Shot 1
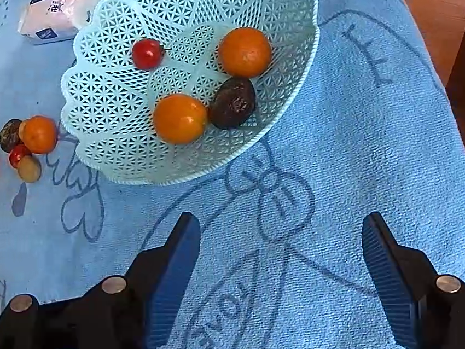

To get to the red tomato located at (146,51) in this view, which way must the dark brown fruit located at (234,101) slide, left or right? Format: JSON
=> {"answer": "left"}
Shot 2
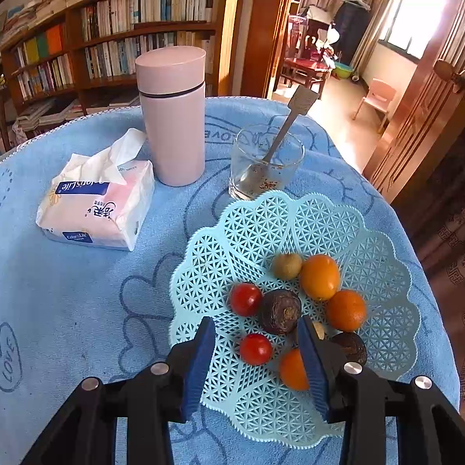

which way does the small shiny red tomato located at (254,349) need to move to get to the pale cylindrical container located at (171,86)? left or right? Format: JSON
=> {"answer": "left"}
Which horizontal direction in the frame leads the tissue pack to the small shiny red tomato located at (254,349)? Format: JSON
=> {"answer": "right"}
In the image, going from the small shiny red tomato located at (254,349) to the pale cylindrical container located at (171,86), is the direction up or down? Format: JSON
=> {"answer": "up"}
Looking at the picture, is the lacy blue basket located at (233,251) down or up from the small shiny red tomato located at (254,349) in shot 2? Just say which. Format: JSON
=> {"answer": "up"}
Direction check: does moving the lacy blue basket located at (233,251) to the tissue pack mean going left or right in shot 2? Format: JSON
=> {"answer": "left"}
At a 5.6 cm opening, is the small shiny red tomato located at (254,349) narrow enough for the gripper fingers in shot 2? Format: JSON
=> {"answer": true}
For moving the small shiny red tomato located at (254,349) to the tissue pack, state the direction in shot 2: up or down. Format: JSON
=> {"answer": "up"}
